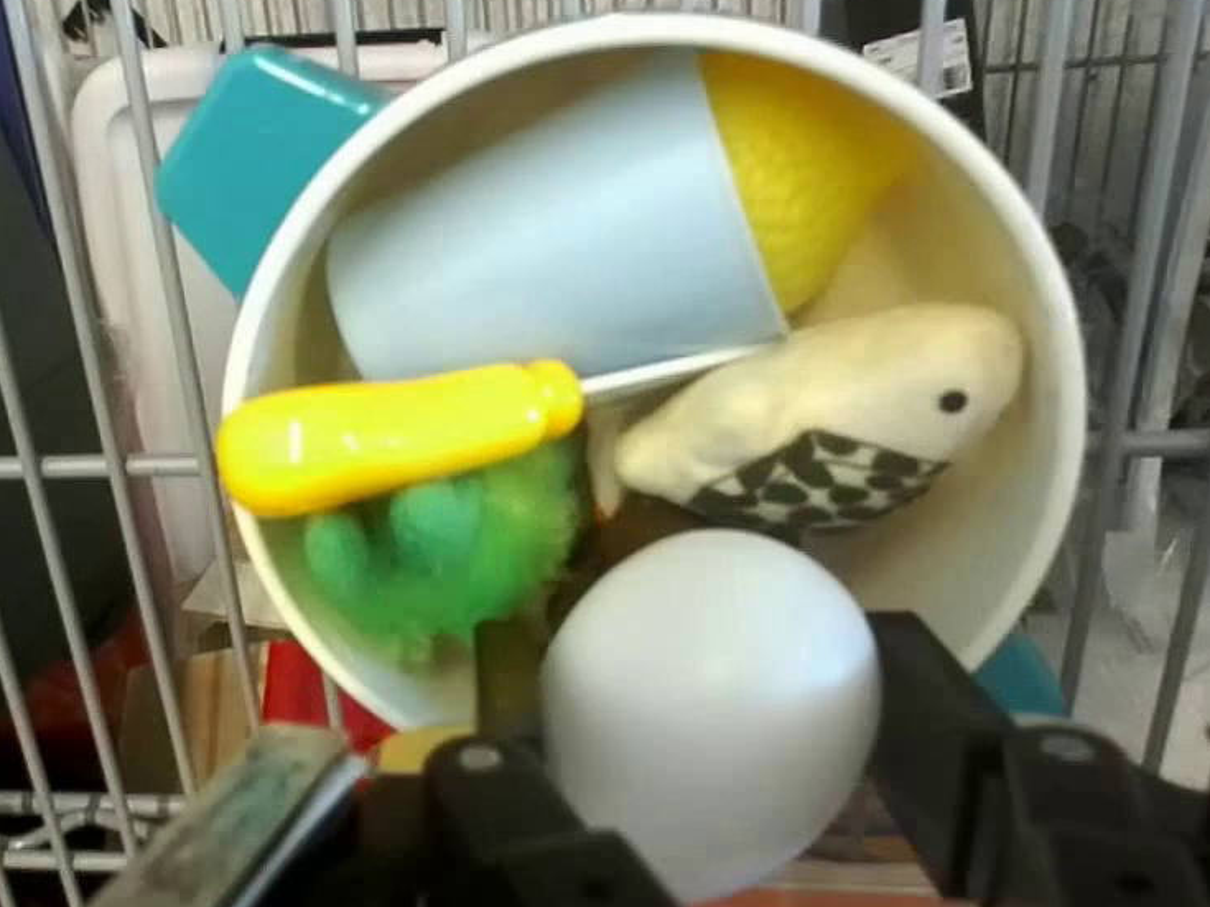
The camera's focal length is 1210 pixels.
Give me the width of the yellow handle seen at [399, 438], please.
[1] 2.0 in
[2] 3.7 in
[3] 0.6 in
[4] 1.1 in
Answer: 3
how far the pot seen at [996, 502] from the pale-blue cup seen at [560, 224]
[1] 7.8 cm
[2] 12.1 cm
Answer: 1
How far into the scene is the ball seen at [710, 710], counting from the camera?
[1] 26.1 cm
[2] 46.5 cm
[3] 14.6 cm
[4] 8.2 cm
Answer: 3
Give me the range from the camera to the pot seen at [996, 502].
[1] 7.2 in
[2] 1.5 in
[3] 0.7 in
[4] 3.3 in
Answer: 1
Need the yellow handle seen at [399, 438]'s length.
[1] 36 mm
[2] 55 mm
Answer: 2
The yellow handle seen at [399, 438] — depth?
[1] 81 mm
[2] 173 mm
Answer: 2
